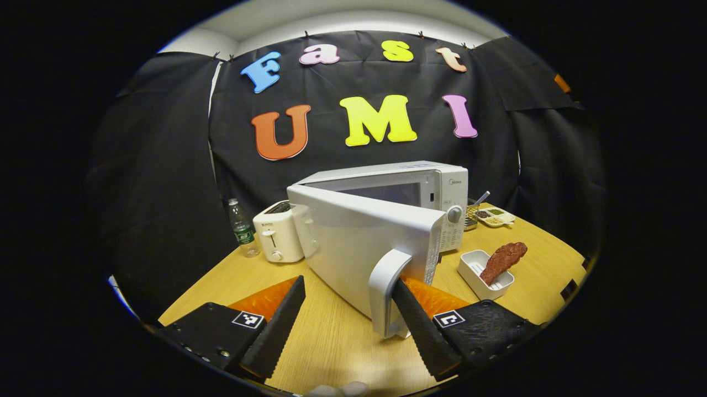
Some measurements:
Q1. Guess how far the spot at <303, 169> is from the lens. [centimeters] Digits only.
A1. 84.5

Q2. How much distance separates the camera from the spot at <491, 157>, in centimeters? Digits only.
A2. 77.3

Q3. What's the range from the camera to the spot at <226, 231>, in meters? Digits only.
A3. 0.790

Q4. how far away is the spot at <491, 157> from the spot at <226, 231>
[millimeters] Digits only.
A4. 1601

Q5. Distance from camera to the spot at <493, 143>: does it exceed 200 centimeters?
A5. No.

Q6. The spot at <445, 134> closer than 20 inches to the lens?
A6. No.

